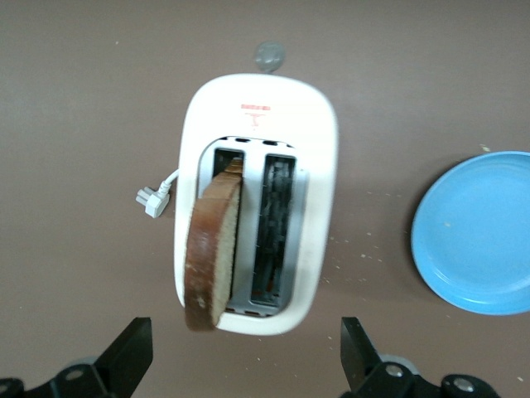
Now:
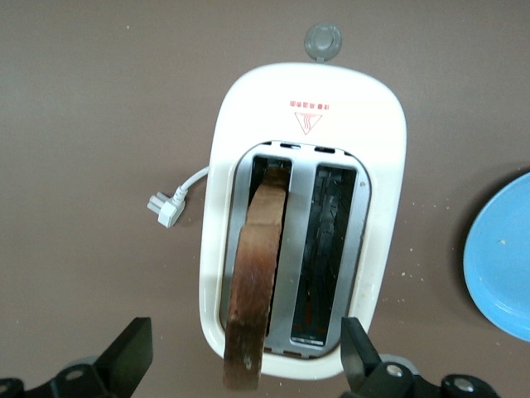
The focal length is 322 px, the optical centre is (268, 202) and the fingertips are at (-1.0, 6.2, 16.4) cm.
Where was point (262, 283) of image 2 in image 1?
[209, 239]
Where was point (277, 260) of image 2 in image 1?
[236, 233]
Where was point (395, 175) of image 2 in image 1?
[327, 161]
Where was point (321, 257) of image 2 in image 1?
[275, 234]
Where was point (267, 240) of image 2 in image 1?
[215, 208]
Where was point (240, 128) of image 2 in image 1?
[202, 126]
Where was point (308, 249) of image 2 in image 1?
[264, 227]
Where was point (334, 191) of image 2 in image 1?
[282, 178]
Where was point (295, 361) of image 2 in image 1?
[254, 318]
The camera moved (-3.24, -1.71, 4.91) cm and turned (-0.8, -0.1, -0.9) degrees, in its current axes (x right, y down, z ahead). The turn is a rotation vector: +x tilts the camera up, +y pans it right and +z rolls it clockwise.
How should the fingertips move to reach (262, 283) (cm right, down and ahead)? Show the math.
Match in image 1: (209, 239)
Lens distortion: small
Without the rotation = (209, 239) rotated by (0.8, 0.1, 0.9) degrees = (209, 234)
Disparity in x = 209 - 262 = -53 px
Pixels from centre = 209 - 268 = -59 px
Depth = (focal length * move right - pixels from centre * move ahead) / disparity = (322 * (-3.24) - (-59) * 4.91) / (-53) = (-1043.28 - (-289.69)) / (-53) = -753.59 / (-53) = 14.2 cm
Right of the camera = (x - centre x) * depth / focal length = (262 - 268) * 14.2 / 322 = -0.3 cm
Down from the camera = (y - centre y) * depth / focal length = (283 - 202) * 14.2 / 322 = 3.6 cm
From the fingertips = (right, down, depth) - fingertips = (-0.3, 3.6, 14.2) - (-1.0, 6.2, 16.4) = (0.7, -2.6, -2.2) cm
Between the fingers? no
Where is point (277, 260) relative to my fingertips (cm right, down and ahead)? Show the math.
Match in image 1: (236, 233)
Lens distortion: small
Without the rotation = (236, 233) rotated by (0.8, 0.1, 0.9) degrees = (236, 228)
Disparity in x = 236 - 277 = -41 px
Pixels from centre = 236 - 268 = -32 px
Depth = (focal length * move right - pixels from centre * move ahead) / disparity = (322 * (-3.24) - (-32) * 4.91) / (-41) = (-1043.28 - (-157.12)) / (-41) = -886.16 / (-41) = 21.6 cm
Right of the camera = (x - centre x) * depth / focal length = (277 - 268) * 21.6 / 322 = 0.6 cm
Down from the camera = (y - centre y) * depth / focal length = (260 - 202) * 21.6 / 322 = 3.9 cm
From the fingertips = (right, down, depth) - fingertips = (0.6, 3.9, 21.6) - (-1.0, 6.2, 16.4) = (1.6, -2.3, 5.2) cm
Between the fingers? no
